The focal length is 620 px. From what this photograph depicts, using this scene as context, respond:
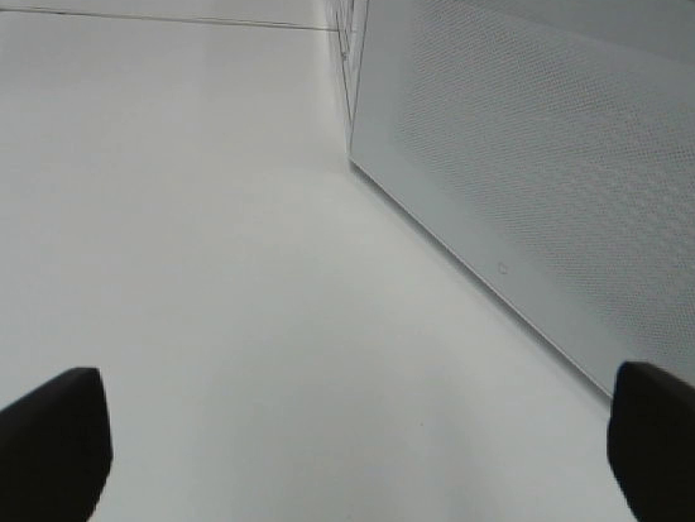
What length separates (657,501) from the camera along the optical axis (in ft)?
0.347

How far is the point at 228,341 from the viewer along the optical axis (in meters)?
0.413

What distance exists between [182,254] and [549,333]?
0.867 ft

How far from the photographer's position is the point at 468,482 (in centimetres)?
36.7

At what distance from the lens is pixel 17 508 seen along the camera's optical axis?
0.303 ft

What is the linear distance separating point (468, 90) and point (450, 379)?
18.6 centimetres

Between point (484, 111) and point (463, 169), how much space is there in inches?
1.96

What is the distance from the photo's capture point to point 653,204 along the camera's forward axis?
1.038 feet

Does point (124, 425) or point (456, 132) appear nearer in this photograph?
point (124, 425)

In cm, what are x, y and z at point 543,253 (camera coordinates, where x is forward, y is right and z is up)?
(39.5, 12.5, 0.5)

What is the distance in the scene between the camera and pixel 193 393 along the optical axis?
0.387 metres

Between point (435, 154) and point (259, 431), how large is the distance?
219mm

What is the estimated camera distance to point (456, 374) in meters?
0.413

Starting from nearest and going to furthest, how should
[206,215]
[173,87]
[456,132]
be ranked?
[456,132], [206,215], [173,87]

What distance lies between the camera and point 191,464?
359mm

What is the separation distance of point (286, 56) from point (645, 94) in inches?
16.30

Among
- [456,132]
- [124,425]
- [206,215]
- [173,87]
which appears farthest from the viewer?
[173,87]

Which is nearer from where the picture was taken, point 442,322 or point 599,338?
point 599,338

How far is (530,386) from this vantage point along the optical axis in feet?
1.351

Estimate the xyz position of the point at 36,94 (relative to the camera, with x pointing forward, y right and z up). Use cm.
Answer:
(55.6, -27.3, 14.7)

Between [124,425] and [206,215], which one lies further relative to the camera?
[206,215]

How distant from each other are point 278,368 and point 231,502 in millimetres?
86

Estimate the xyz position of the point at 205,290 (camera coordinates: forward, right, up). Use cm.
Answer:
(43.7, -9.9, -2.0)
